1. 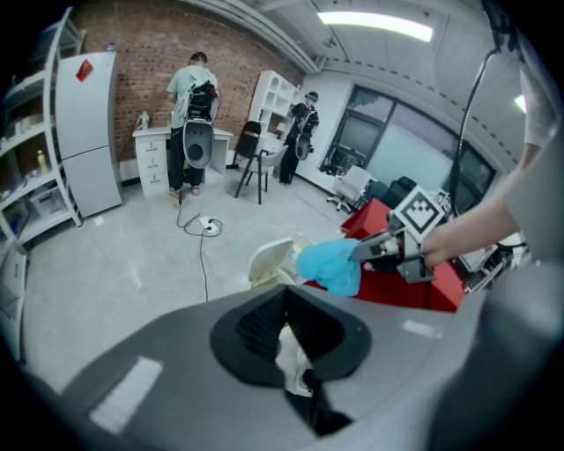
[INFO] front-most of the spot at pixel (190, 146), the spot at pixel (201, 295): The spot at pixel (201, 295).
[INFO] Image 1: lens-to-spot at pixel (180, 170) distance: 108.2 centimetres.
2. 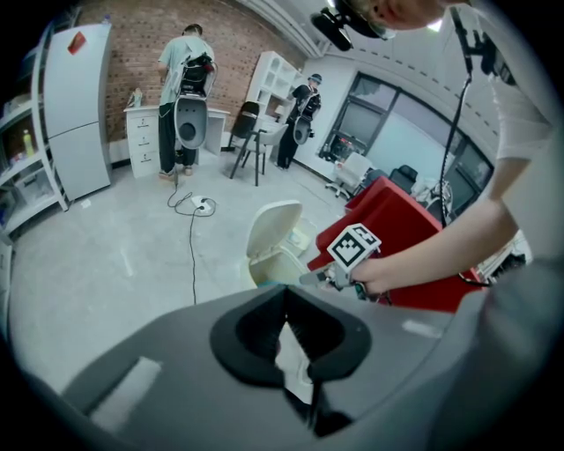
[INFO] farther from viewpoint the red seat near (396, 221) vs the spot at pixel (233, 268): The spot at pixel (233, 268).
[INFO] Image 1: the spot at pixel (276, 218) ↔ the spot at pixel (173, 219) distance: 112.2 centimetres.
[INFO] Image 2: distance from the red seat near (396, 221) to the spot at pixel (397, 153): 301.0 centimetres.
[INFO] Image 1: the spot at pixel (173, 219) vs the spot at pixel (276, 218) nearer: The spot at pixel (173, 219).
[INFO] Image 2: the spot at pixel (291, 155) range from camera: 230.1 centimetres.
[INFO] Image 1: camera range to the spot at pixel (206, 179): 174.5 centimetres.
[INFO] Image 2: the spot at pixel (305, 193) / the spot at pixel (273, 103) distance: 209.7 centimetres.
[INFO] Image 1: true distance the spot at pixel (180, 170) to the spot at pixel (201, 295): 114.9 centimetres.
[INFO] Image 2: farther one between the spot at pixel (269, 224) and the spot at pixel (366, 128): The spot at pixel (366, 128).
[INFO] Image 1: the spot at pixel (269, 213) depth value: 167.2 centimetres.
